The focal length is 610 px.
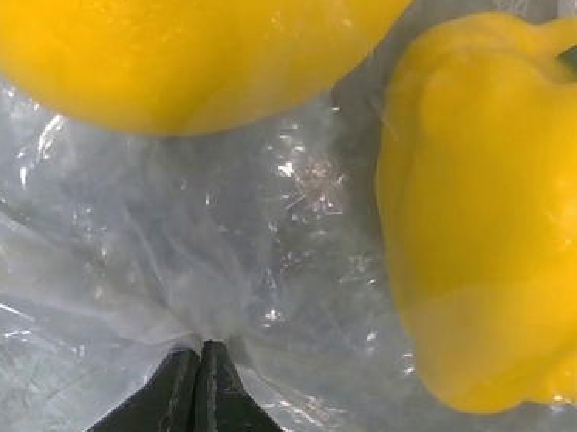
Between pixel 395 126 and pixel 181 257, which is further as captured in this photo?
pixel 181 257

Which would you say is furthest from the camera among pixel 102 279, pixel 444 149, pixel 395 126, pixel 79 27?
pixel 102 279

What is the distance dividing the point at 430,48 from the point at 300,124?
3.8 cm

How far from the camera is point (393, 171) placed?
0.147m

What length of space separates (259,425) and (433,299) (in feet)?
0.196

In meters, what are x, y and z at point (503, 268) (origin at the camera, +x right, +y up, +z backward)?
(0.039, -0.010, -0.116)

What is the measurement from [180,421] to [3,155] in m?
0.100

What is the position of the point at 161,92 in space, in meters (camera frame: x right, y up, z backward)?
(-0.024, 0.023, -0.115)

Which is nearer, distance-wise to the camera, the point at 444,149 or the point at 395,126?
the point at 444,149

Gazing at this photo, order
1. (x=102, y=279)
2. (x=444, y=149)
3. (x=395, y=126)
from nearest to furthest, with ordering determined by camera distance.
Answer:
(x=444, y=149), (x=395, y=126), (x=102, y=279)

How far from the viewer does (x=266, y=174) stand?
0.545 feet

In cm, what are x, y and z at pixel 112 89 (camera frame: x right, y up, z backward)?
(-3.3, 2.4, -11.4)

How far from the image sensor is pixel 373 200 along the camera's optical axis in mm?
173

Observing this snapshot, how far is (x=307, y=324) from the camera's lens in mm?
184

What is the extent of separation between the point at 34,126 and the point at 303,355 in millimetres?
103

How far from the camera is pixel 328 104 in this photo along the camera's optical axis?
161 millimetres

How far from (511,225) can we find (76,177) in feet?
0.355

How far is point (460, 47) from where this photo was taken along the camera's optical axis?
0.132 metres

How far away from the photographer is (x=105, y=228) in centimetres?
16.6

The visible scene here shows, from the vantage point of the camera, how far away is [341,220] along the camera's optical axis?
0.175m

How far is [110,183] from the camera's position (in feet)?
0.530

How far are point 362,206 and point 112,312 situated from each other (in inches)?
3.12

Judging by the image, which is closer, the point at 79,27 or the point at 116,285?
the point at 79,27
